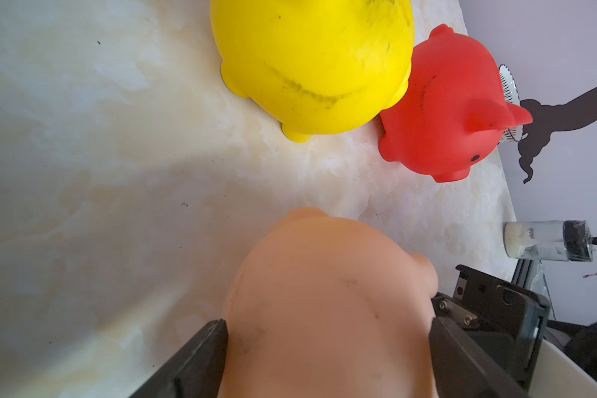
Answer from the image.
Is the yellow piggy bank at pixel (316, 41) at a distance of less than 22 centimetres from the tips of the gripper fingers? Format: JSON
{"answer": true}
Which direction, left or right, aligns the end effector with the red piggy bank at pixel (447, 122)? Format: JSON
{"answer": "right"}
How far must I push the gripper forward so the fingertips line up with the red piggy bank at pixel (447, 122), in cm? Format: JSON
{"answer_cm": 13.9}
